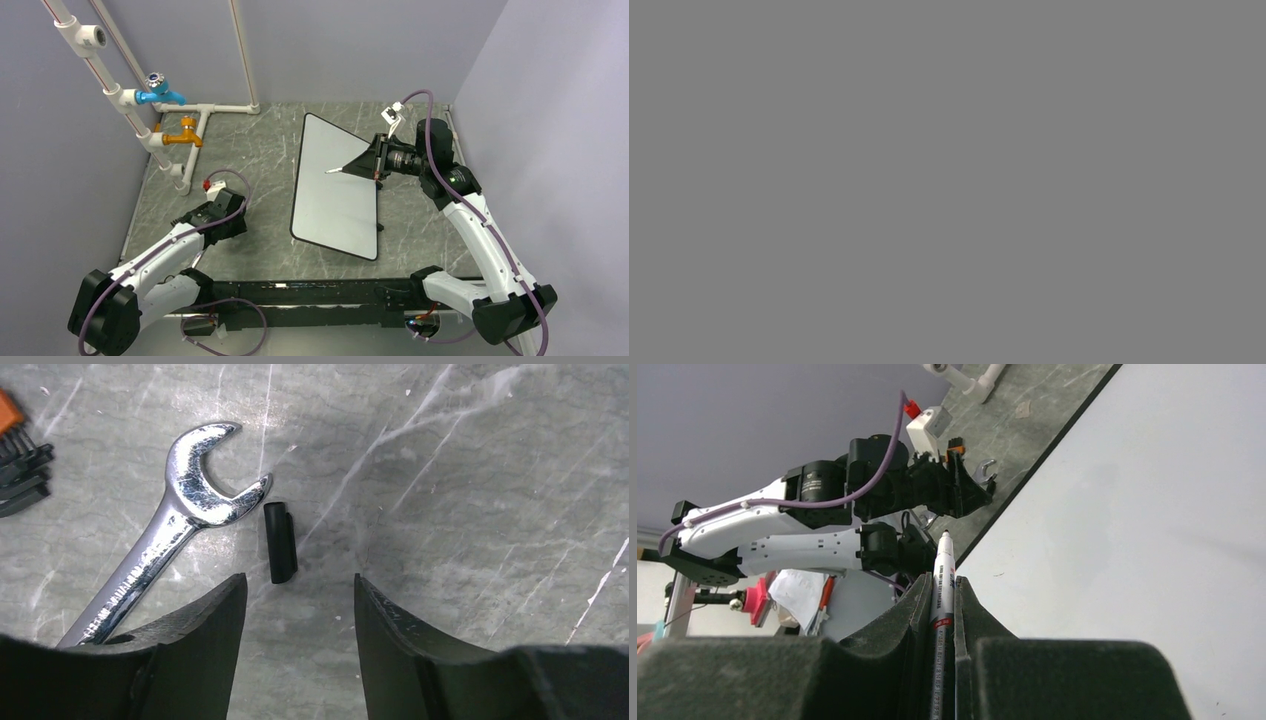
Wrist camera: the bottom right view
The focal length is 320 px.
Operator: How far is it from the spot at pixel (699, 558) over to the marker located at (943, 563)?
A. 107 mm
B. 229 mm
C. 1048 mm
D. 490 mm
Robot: D
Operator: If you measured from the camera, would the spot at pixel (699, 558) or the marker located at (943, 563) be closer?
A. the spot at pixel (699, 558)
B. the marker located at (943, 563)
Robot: B
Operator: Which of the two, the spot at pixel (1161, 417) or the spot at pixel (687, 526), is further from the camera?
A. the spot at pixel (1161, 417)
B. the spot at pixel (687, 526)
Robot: B
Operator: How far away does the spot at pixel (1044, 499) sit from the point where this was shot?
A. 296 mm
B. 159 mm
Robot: A
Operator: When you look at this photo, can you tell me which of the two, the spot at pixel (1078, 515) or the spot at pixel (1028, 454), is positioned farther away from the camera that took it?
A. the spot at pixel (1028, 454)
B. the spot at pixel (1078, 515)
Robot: A
